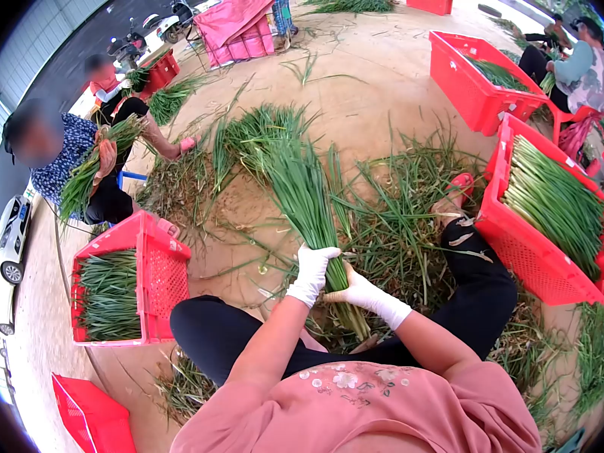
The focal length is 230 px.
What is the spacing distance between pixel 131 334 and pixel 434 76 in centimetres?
184.0

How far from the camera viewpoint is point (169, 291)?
69.6 cm

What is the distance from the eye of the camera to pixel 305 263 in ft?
1.50

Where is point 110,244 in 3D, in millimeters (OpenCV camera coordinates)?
(-740, 71, 664)

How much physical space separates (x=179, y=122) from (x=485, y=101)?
1.74m

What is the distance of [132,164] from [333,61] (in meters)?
1.50

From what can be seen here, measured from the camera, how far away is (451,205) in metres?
0.62

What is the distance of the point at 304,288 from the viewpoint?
0.42m

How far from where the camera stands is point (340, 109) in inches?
39.83

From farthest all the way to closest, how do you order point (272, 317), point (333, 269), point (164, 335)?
1. point (164, 335)
2. point (333, 269)
3. point (272, 317)

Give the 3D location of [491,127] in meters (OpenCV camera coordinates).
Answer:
(0.870, -0.457, 0.729)

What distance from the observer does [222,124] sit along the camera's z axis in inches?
45.49

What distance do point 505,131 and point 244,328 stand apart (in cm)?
89.7

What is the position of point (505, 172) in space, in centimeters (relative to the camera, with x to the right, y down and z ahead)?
(52.4, -14.1, 41.4)

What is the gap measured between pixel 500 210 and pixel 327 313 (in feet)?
1.85

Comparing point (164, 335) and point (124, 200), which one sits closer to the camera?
point (164, 335)

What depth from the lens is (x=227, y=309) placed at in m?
0.47

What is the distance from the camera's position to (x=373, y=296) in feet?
1.37

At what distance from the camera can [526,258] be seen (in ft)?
1.40

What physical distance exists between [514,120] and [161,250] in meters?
1.30

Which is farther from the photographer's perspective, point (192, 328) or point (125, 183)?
point (125, 183)

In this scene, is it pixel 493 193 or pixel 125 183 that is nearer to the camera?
pixel 493 193

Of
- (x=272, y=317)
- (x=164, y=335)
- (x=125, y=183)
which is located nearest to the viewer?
(x=272, y=317)
